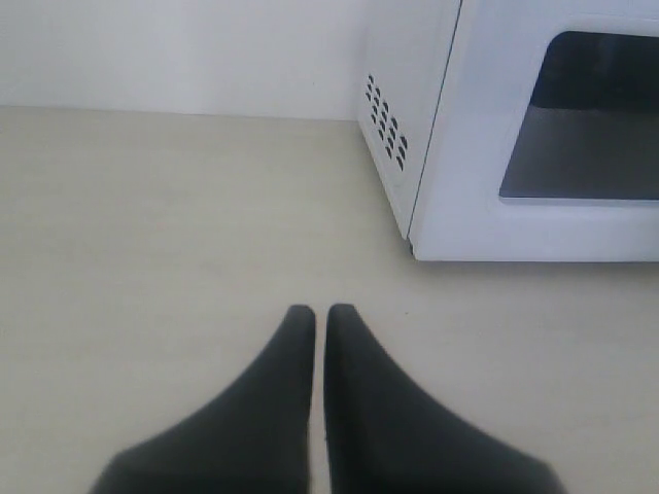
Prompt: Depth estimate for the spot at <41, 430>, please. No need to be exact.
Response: 29 centimetres

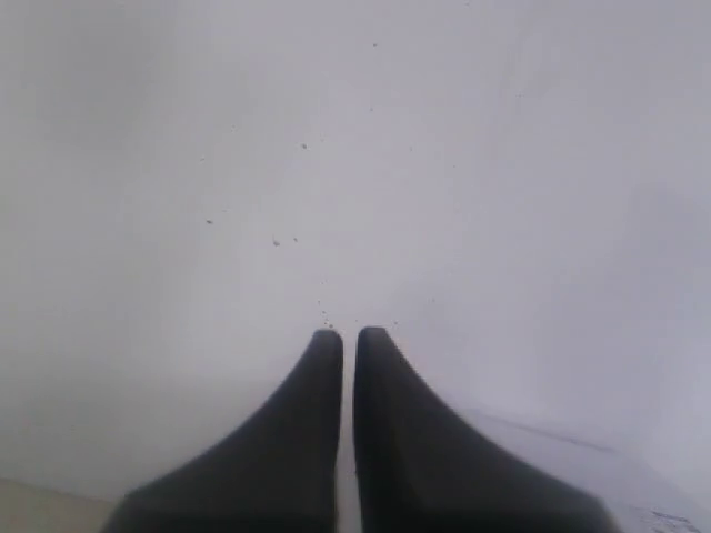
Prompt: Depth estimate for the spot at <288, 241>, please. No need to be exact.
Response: 72 centimetres

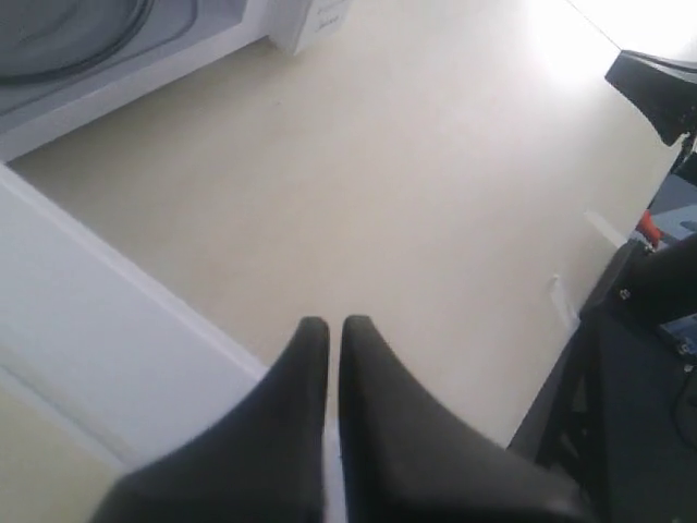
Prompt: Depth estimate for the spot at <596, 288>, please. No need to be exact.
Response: 56 centimetres

